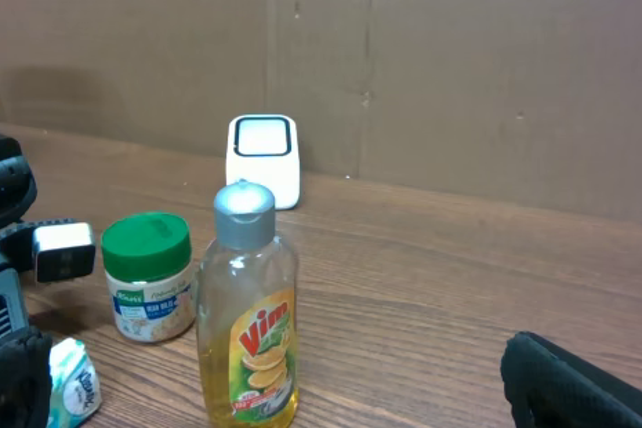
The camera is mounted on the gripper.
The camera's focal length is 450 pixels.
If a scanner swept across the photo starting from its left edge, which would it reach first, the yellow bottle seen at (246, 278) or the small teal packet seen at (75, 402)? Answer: the small teal packet
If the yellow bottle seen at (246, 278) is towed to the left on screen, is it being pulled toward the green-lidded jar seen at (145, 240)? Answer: yes
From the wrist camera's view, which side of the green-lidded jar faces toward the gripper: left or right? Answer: right
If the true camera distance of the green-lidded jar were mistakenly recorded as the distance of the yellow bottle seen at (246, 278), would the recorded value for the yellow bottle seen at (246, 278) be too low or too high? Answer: too high
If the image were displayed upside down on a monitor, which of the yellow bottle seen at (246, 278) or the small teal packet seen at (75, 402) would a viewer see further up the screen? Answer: the small teal packet
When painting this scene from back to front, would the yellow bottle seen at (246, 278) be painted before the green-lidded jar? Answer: no
